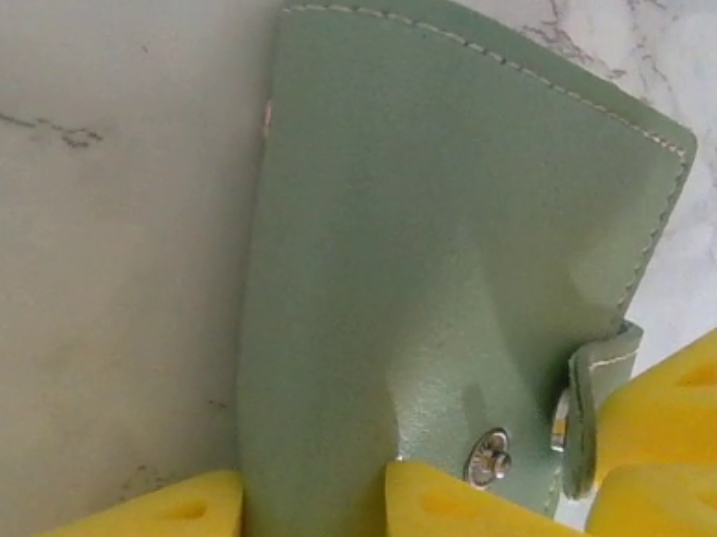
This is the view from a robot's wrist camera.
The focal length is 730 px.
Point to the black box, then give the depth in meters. no black box in this image
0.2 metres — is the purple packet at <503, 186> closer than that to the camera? purple packet not visible
